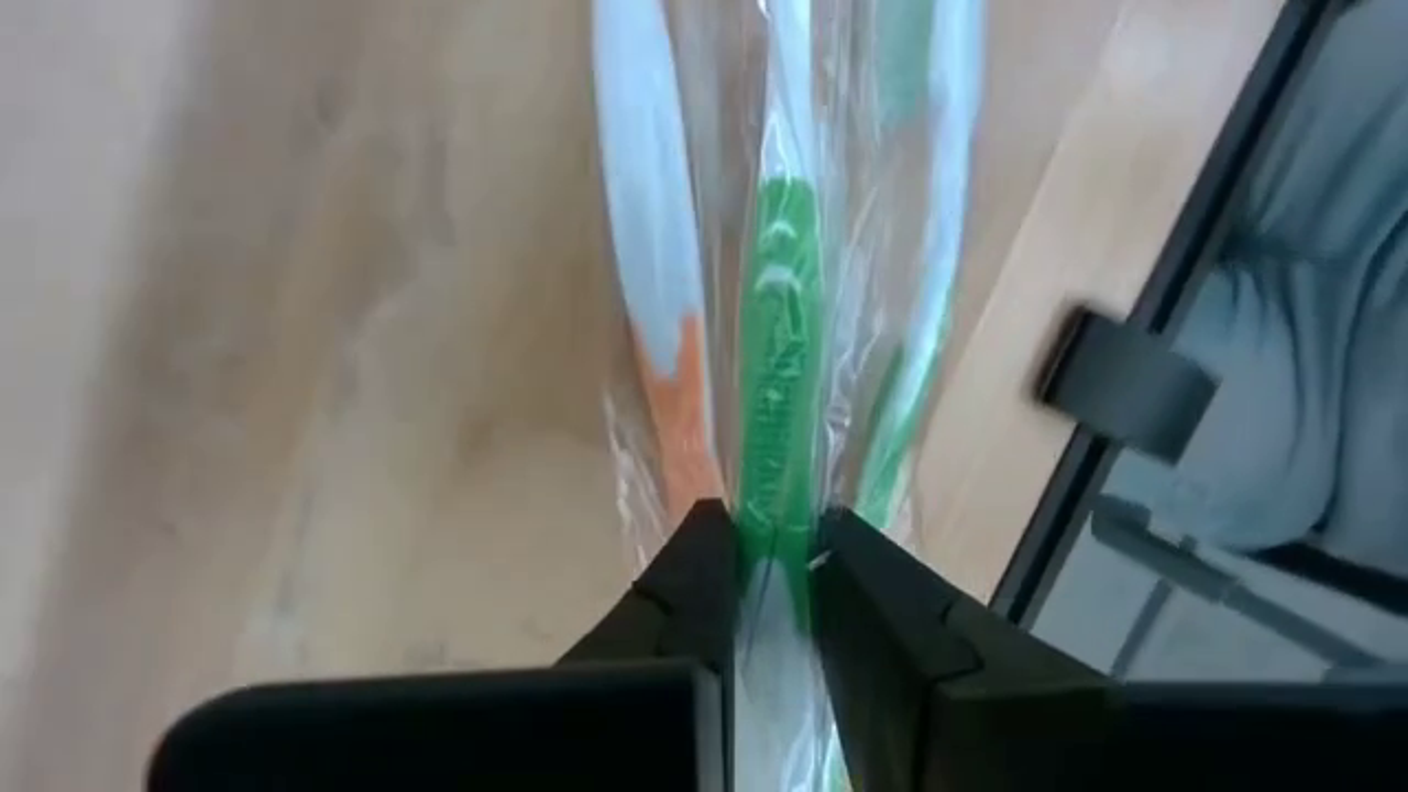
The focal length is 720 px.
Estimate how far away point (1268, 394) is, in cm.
63.4
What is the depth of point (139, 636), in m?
0.11
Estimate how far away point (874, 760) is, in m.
0.07
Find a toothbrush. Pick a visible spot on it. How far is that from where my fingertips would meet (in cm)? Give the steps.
Where the fingertips would meet: pixel (775, 527), depth ≈ 11.0 cm
Toothbrush: pixel (632, 56), depth ≈ 11.2 cm
Forward = object depth - fingertip depth = 11.2 - 11.0 = 0.2 cm
Right of the fingertips ≈ -2.2 cm
Down from the fingertips ≈ -7.4 cm
Distance = √(forward² + right² + down²) = √(0.2² + (-2.2)² + (-7.4)²) = 7.7 cm
